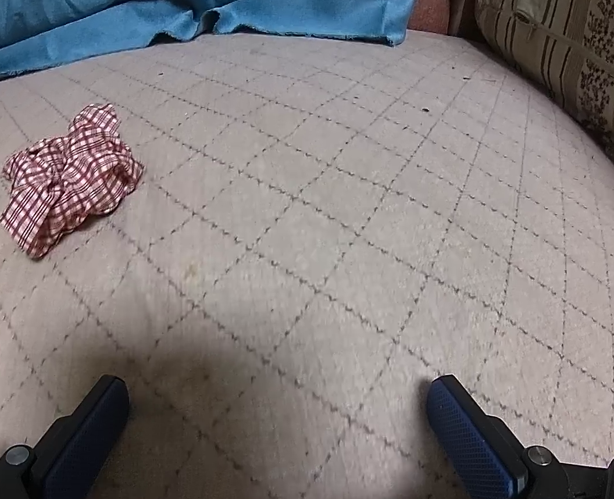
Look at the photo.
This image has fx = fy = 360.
(1) How far would I have to move to get from the point at (36,80) to the point at (426,464) in a straight line in millimetres? Roughly is fine.
Solution: 458
(2) Tell me if the point at (63,432) is nearer to the camera than 200 millimeters.
Solution: Yep
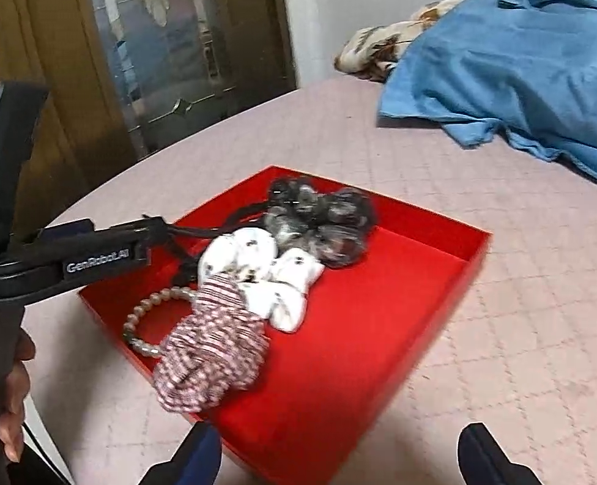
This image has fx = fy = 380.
(3) How far would I have to move to get from the point at (284,399) to the point at (199,479) in a straight line in millimetres? Roughly is fine.
Solution: 137
(4) Tell me if the point at (312,444) is nearer to the camera than 73 millimeters.
Solution: Nope
